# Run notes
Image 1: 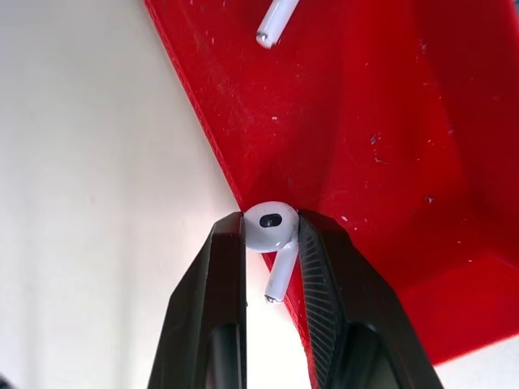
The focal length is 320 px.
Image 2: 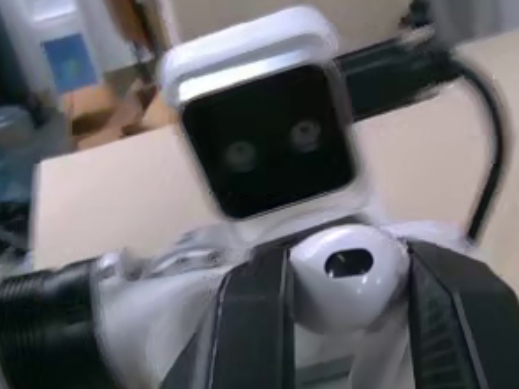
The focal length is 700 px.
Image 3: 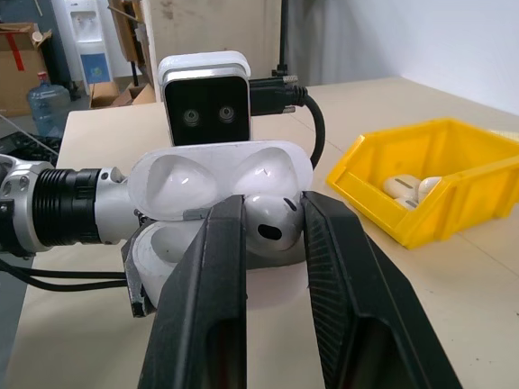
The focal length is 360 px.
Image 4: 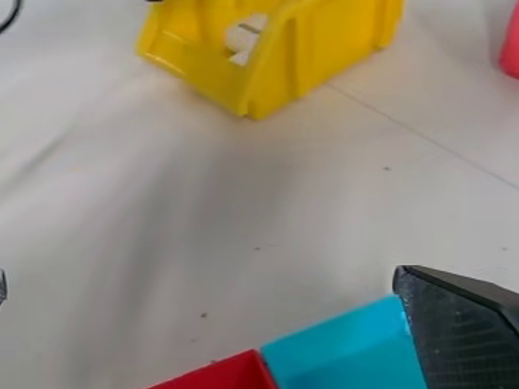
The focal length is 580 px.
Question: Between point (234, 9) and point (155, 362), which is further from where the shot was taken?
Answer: point (234, 9)

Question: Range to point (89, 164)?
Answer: about 391 millimetres

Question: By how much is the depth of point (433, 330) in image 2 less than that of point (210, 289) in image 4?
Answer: 230 millimetres

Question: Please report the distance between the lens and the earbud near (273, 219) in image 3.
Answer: about 95 millimetres

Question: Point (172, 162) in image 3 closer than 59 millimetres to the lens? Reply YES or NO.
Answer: NO

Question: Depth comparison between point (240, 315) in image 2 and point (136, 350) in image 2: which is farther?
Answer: point (136, 350) in image 2

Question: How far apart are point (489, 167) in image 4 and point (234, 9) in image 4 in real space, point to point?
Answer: about 237 millimetres

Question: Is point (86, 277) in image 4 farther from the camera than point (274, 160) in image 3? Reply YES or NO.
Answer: YES

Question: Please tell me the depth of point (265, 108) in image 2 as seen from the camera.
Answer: about 174 millimetres

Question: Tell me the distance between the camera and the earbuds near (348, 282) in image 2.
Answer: about 95 millimetres

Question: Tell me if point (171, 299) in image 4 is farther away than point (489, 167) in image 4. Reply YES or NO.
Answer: NO

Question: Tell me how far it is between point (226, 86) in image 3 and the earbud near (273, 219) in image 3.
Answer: about 97 millimetres

